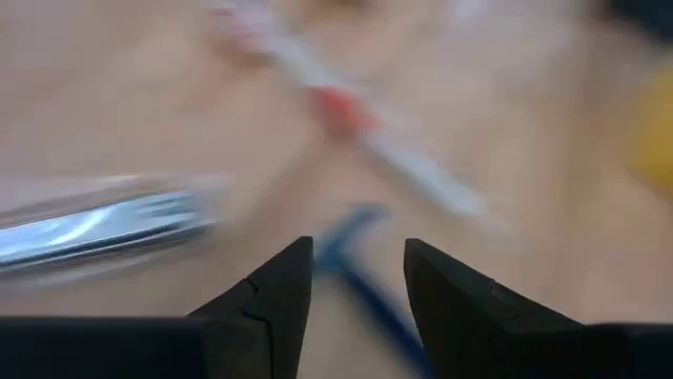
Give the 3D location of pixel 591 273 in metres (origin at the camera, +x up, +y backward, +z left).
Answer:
(-0.040, -0.168, -0.128)

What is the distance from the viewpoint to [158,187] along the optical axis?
12.9 centimetres

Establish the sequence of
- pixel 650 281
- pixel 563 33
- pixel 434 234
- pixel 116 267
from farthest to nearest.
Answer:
1. pixel 563 33
2. pixel 650 281
3. pixel 434 234
4. pixel 116 267

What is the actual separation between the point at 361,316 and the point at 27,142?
0.138 m

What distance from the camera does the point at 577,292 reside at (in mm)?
160

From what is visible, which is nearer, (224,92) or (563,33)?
(224,92)

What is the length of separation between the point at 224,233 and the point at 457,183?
114mm

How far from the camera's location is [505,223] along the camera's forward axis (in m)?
0.168

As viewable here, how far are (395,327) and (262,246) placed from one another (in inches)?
2.32

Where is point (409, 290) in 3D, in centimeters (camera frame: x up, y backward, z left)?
(-2.9, -10.0, -2.2)

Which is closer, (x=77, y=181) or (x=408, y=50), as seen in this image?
(x=77, y=181)

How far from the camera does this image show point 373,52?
0.205 m

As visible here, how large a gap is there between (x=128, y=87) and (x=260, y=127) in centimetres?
5.8

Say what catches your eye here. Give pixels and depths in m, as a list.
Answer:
- pink-and-white toothbrush (347, 116): 0.173 m
- blue handle (342, 234): 0.142 m
- silvery packet (95, 227): 0.110 m

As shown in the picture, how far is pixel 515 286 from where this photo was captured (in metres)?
0.152

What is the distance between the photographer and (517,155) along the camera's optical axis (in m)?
0.195

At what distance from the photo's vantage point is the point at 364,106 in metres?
0.181

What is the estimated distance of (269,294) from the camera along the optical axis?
67 millimetres
